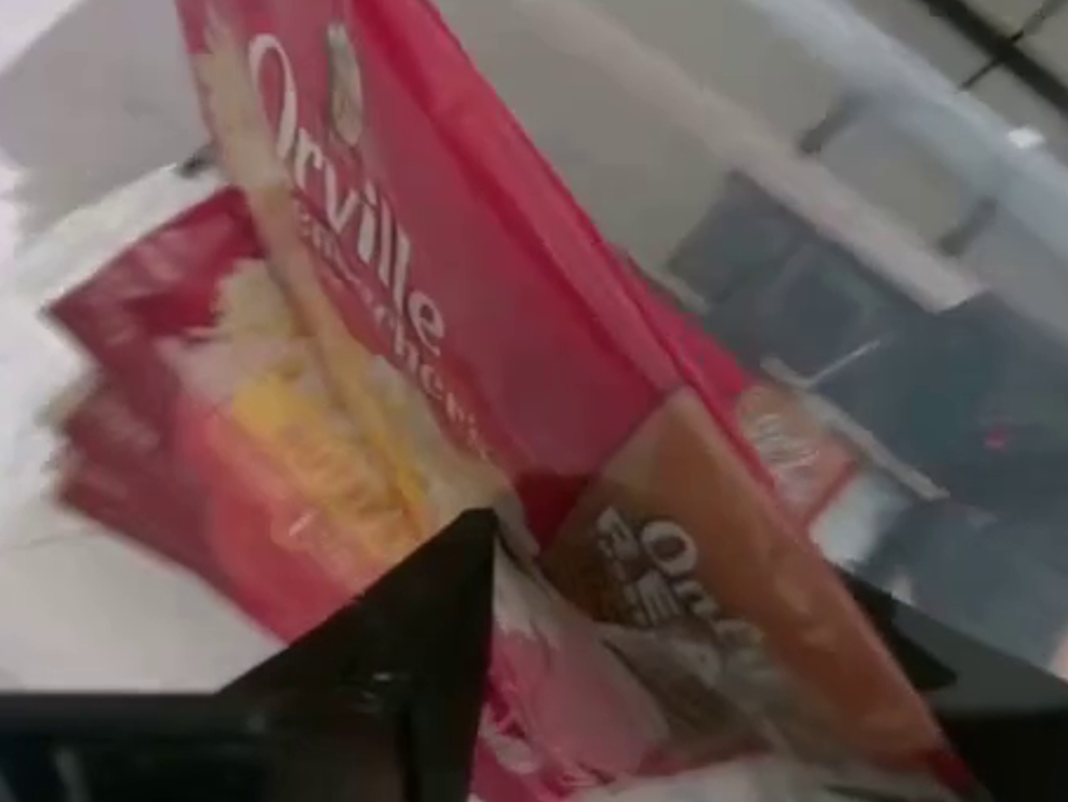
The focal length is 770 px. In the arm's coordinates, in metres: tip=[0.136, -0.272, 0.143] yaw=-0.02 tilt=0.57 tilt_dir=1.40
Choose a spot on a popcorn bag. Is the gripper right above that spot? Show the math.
Popcorn bag: pixel (445, 382)
Spot straight below the gripper: (590, 536)
Gap right in the picture ≈ -0.021 m
Gap up in the picture ≈ 0.019 m
Picture right, in the arm's axes = (cos(yaw), sin(yaw)) = (cos(-0.02), sin(-0.02)) = (1.000, -0.020)
Picture up, in the arm's axes = (-sin(yaw), cos(yaw)) = (0.020, 1.000)
Move = gap right * picture right + gap up * picture up = -0.021 * (1.000, -0.020) + 0.019 * (0.020, 1.000) = (-0.021, 0.019) m
Goal = tip + move = (0.136, -0.272) + (-0.021, 0.019) = (0.115, -0.253) m
Distance to move = sqrt((-0.021)^2 + 0.019^2) = 0.028 m
Lined up (within 0.02 m)? 0.028 >= 0.02, so no
